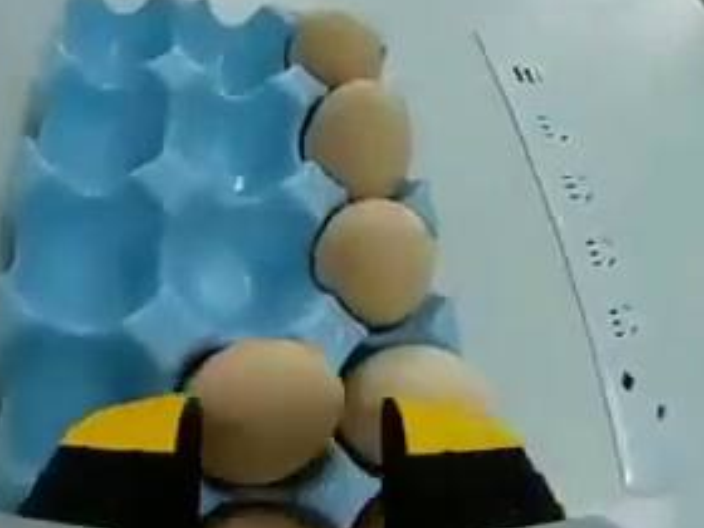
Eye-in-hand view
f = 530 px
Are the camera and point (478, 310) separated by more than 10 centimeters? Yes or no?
yes
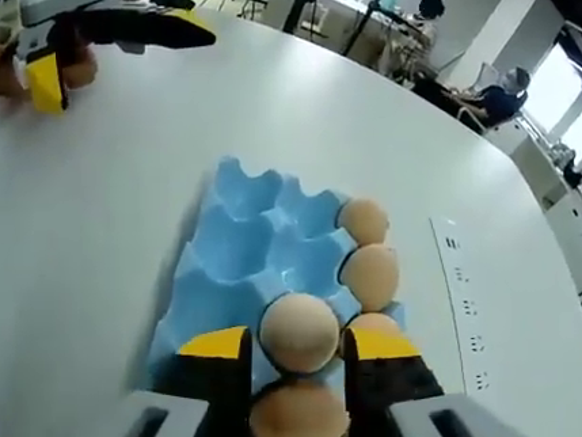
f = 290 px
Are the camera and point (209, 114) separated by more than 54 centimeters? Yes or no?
no
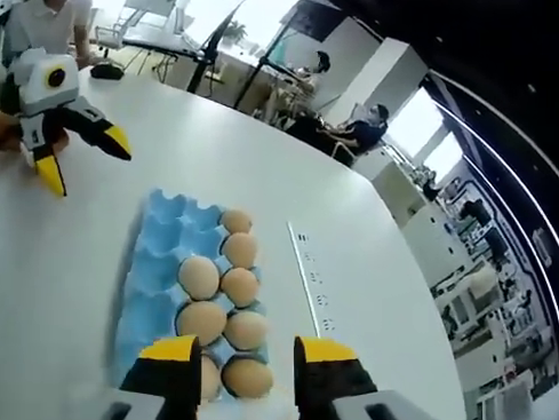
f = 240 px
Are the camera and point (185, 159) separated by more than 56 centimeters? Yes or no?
no
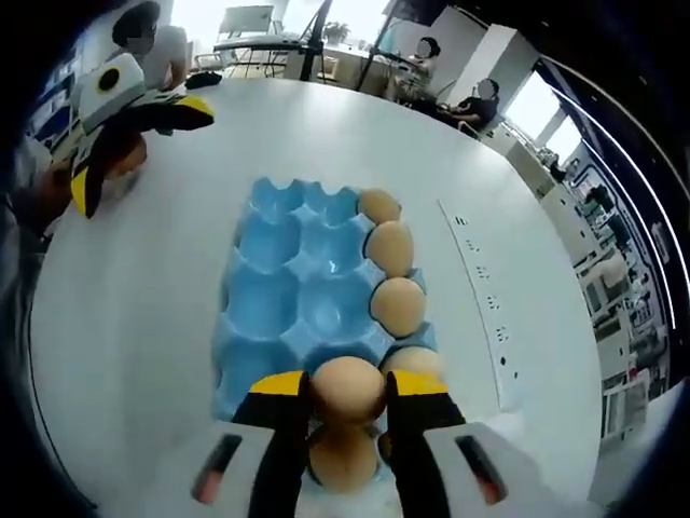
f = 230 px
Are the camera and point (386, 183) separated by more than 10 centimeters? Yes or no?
yes
